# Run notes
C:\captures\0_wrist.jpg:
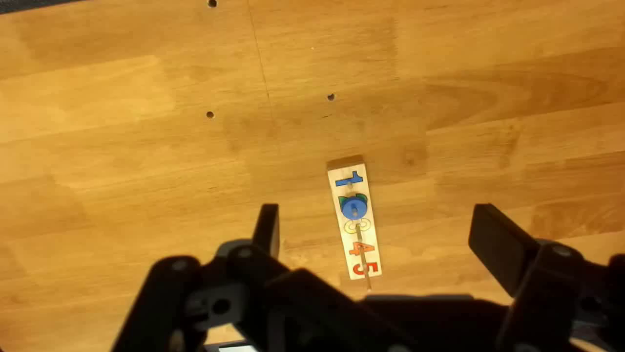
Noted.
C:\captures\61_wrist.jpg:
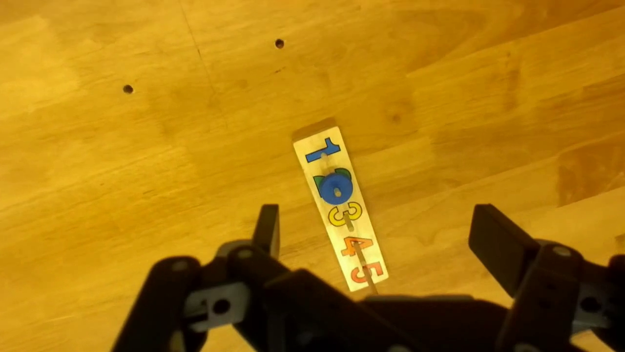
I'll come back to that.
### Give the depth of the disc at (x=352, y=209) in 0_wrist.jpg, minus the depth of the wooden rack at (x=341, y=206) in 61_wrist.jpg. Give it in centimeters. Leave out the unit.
10.2

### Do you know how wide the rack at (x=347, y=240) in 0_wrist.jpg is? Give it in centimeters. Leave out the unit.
5.4

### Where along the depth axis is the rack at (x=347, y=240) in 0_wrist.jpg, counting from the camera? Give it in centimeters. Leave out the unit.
57.1

